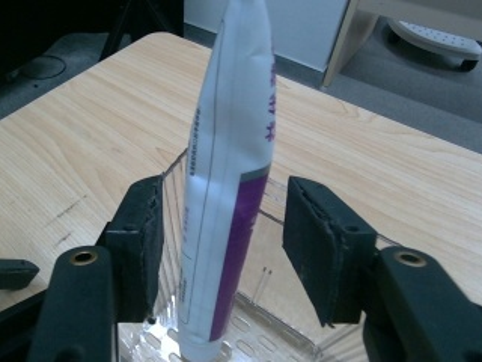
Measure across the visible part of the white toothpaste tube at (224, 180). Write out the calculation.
True span ≈ 3.3 cm
Edges: (187, 174), (264, 187)
Span in pixels = √((264 − 187)² + (187 − 174)²) = 78 px
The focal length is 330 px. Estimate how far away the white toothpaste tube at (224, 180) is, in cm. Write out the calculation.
Distance = focal length × true span / span in pixels = 330 × 3.3 / 78 = 14.0 cm
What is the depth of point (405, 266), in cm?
6.5
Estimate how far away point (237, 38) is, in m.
0.103
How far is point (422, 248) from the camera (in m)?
0.249
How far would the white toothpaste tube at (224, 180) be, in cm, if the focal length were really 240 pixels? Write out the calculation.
Distance = focal length × true span / span in pixels = 240 × 3.3 / 78 = 10.2 cm
